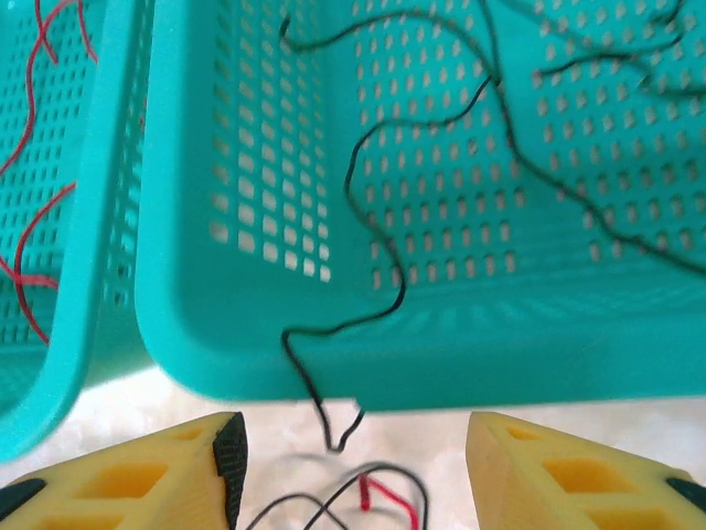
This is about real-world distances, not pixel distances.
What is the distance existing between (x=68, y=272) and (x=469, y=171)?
0.173 meters

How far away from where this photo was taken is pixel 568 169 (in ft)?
0.662

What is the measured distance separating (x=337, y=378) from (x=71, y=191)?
0.848 feet

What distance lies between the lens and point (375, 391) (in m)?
0.100

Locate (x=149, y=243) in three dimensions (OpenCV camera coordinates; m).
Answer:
(-0.058, -0.007, 0.123)

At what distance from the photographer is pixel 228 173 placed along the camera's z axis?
152mm

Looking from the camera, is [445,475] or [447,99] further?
[447,99]

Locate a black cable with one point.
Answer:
(398,285)

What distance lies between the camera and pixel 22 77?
1.032 feet

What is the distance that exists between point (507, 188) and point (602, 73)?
7.4 centimetres

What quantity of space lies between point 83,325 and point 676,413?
21.5 cm

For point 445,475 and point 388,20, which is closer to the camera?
point 445,475

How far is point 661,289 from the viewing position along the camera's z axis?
6.98 inches

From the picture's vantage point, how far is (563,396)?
0.090 meters

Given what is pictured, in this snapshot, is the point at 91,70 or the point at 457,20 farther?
the point at 91,70

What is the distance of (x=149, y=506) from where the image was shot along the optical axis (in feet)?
0.194

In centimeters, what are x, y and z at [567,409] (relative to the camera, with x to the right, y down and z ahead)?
(9.0, 5.8, 18.0)

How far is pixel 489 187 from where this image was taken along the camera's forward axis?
209 mm
